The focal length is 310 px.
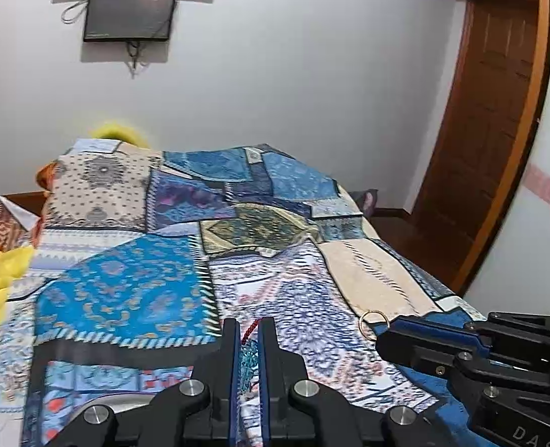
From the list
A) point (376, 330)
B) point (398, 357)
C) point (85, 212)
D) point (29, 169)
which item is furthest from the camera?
point (29, 169)

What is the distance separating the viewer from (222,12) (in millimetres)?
1221

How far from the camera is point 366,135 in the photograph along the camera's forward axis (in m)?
1.90

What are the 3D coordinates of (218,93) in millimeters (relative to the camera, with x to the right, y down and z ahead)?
(-268, -653, 1434)

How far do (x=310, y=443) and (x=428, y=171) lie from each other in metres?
2.43

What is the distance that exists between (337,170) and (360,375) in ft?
5.87

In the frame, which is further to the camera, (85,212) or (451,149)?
(451,149)

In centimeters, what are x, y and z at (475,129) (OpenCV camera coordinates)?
(135.1, -65.3, 170.1)

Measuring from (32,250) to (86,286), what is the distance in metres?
0.28

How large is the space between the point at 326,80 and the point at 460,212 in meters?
1.21

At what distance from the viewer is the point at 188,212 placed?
2.286ft

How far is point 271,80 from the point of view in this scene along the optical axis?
1500mm

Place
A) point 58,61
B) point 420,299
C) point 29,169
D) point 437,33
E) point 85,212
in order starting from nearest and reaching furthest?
point 420,299 < point 85,212 < point 58,61 < point 29,169 < point 437,33

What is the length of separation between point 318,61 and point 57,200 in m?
1.48

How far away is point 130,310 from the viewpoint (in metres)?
0.33

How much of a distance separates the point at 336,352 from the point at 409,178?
226.7 centimetres

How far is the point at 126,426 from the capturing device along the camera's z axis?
0.192ft

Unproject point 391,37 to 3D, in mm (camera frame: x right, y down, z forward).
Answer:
(743, -1177, 1592)

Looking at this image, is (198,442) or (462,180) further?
(462,180)

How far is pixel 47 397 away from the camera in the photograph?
7.55 inches

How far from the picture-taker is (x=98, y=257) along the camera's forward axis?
37.6cm

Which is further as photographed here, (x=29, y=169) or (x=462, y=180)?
(x=462, y=180)

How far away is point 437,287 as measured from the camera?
472mm
